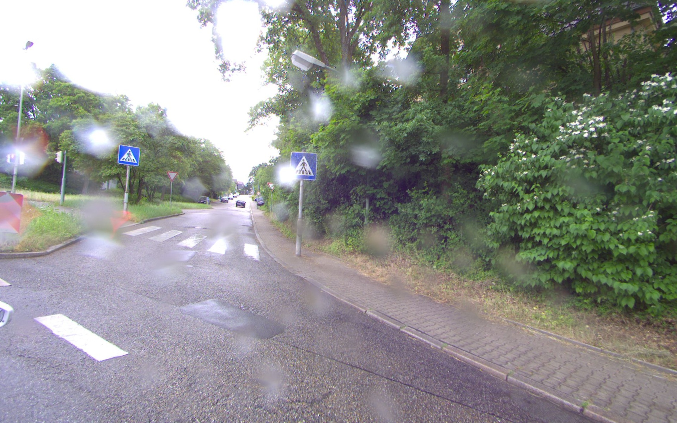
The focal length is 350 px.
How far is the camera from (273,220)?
1015 inches

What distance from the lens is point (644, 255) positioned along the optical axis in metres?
4.77

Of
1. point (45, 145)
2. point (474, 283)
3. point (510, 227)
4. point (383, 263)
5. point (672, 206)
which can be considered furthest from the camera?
point (45, 145)

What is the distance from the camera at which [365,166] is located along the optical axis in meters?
10.1

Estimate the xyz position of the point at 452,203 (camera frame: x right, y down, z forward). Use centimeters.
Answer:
(307, -45, 947)

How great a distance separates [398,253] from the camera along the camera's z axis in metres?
9.79

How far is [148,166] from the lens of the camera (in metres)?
18.6

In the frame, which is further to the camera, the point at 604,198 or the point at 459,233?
the point at 459,233

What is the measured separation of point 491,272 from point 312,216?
760 centimetres

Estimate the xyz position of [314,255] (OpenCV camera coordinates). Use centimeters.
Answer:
(-82, 109, 1132)

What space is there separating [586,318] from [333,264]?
600 centimetres

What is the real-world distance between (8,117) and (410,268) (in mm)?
46651

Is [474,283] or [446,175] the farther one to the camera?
[446,175]

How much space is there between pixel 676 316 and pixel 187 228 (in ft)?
54.7

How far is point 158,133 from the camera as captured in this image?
20615mm

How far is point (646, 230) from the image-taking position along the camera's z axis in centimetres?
458

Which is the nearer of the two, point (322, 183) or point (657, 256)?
point (657, 256)

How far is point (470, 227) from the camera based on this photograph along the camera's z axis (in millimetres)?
8248

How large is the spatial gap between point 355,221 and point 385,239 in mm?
1110

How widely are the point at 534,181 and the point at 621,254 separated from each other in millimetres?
1615

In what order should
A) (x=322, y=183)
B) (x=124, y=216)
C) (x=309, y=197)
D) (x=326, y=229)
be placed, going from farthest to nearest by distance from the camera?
(x=124, y=216) → (x=309, y=197) → (x=326, y=229) → (x=322, y=183)

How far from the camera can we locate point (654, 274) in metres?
4.81

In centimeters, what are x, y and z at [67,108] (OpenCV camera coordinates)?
(-2819, -1118, 3597)
